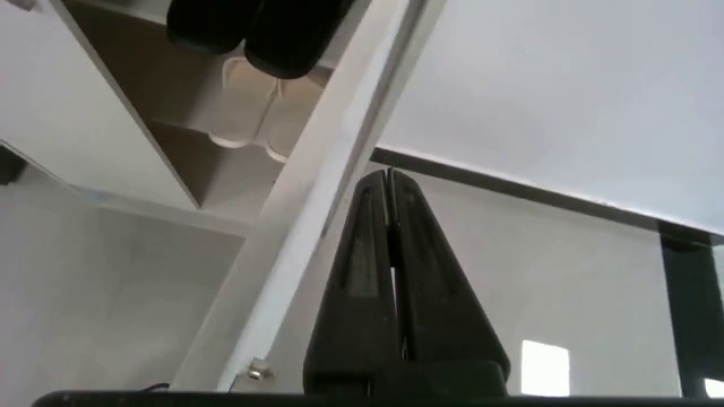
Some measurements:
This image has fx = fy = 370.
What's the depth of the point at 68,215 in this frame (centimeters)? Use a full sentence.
The point at 68,215 sits 84.8 centimetres from the camera.

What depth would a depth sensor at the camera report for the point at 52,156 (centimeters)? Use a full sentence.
The image puts the point at 52,156 at a depth of 67.0 centimetres.

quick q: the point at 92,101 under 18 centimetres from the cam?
nope

